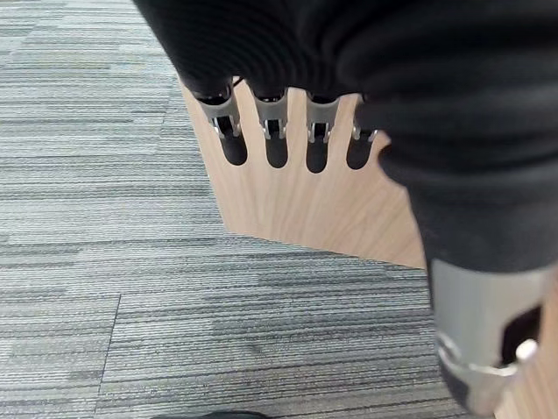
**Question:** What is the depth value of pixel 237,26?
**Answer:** The camera is 6.6 cm from pixel 237,26.

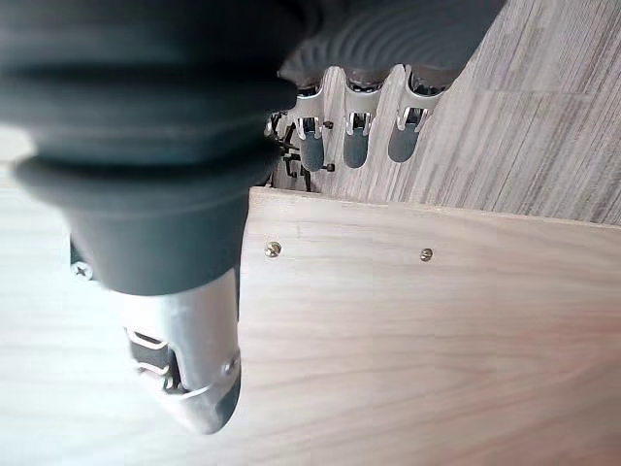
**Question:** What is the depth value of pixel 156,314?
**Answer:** The camera is 7.0 cm from pixel 156,314.

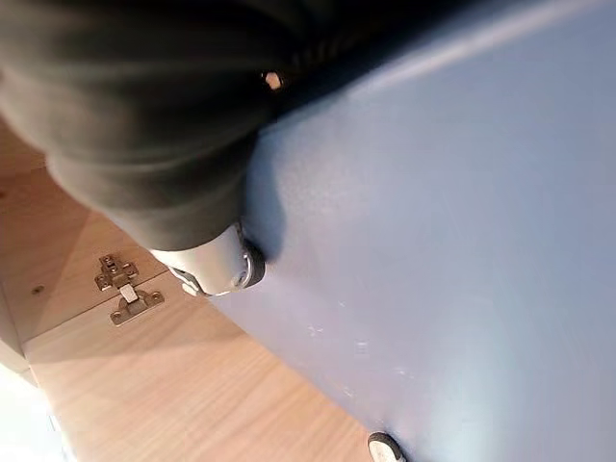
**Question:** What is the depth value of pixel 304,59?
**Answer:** The camera is 6.1 cm from pixel 304,59.

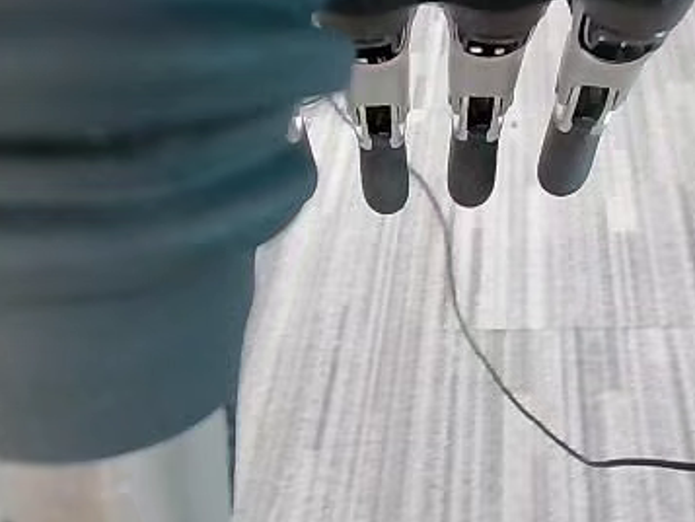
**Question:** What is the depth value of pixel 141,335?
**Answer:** The camera is 6.4 cm from pixel 141,335.

